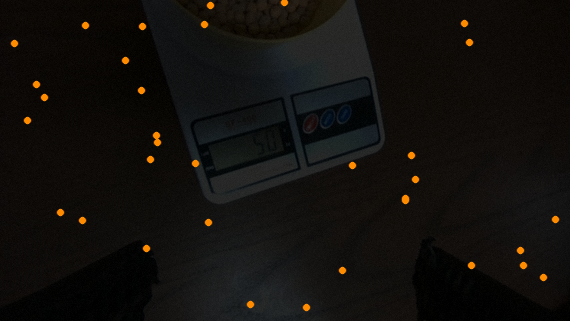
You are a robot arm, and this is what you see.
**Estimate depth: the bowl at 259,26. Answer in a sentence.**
The camera is separated from the bowl at 259,26 by 0.171 metres.

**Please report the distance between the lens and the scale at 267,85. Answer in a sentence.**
The camera sees the scale at 267,85 at a depth of 0.206 metres.

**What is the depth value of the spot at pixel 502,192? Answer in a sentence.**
From where the picture was taken, the spot at pixel 502,192 is about 0.295 metres away.

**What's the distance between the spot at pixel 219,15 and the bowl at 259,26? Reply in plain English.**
Straight-line distance, the spot at pixel 219,15 to the bowl at 259,26: 0.024 metres.

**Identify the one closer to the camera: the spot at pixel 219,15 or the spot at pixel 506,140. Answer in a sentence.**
The nearer to the camera, of the spot at pixel 219,15 and the spot at pixel 506,140, is the spot at pixel 219,15.

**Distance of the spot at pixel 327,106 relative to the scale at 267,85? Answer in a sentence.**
The actual distance between the scale at 267,85 and the spot at pixel 327,106 is close to 0.049 metres.

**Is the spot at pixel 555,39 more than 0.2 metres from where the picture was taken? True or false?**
True

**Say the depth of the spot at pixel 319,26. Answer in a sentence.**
The z-distance from the camera to the spot at pixel 319,26 is 0.152 metres.

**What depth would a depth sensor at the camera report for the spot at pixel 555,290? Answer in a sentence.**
Looking through the camera, the spot at pixel 555,290 is about 0.316 metres away.

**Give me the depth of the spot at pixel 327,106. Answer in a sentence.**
In camera coordinates, the spot at pixel 327,106 has a depth of 0.221 metres.

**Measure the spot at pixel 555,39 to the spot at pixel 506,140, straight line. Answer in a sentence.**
The direct distance between the spot at pixel 555,39 and the spot at pixel 506,140 works out to 0.130 metres.

